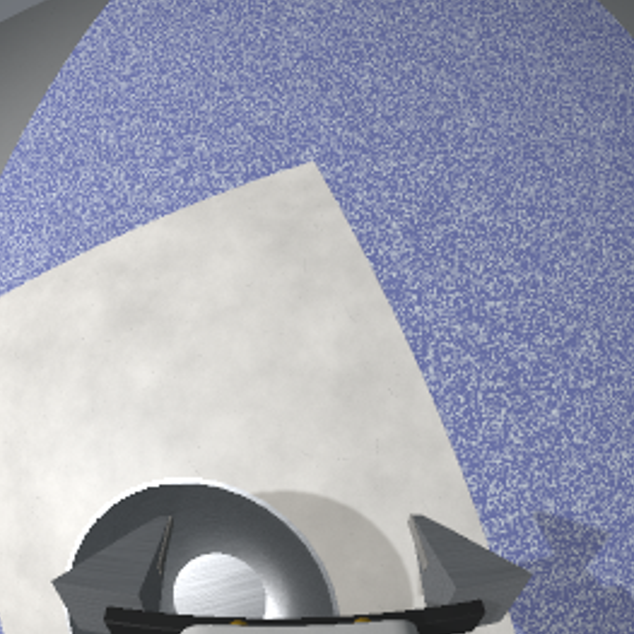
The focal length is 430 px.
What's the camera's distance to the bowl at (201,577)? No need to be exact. about 11 inches
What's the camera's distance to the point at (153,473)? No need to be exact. about 13 inches
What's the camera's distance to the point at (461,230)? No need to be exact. about 14 inches
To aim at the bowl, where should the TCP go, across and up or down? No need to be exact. 2 inches to the left and 6 inches down
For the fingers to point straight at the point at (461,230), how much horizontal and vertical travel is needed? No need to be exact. 6 inches to the right and 3 inches up
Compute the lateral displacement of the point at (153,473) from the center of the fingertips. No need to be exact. 4 inches to the left
